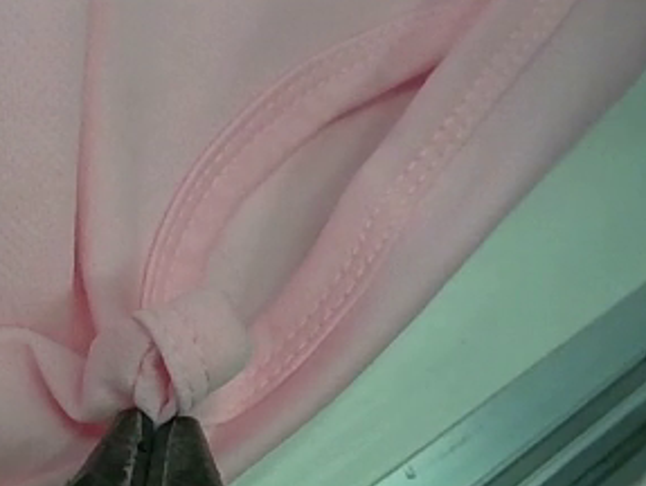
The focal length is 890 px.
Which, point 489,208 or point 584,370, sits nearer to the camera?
point 489,208

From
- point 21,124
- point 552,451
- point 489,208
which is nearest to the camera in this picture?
point 21,124

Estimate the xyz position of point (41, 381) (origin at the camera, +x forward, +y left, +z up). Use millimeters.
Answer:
(155, 51, -25)

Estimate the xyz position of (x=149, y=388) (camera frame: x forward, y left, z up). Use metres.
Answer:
(0.148, 0.030, -0.025)

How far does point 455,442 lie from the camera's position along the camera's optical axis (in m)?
0.21

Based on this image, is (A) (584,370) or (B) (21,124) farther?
(A) (584,370)

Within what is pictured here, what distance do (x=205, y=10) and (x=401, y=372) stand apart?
0.298 ft

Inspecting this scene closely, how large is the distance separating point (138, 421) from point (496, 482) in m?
0.12

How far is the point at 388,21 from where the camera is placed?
19.7 cm

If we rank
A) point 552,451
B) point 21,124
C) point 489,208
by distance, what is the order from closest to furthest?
point 21,124 < point 489,208 < point 552,451

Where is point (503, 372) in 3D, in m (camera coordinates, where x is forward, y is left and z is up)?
(0.221, -0.043, -0.032)

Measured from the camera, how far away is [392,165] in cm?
18.4

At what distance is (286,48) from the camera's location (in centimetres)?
18.7

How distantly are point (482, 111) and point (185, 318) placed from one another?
0.08 meters

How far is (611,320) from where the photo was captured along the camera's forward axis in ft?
0.78

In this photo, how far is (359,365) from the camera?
0.18m

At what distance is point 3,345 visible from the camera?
0.15 meters

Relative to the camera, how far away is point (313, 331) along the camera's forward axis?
17.3cm

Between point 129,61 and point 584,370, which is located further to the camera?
point 584,370

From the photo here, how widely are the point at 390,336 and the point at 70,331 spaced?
0.208ft

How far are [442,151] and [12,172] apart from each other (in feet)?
0.28

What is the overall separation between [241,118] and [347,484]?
85mm

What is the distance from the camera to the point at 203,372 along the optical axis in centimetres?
15.3
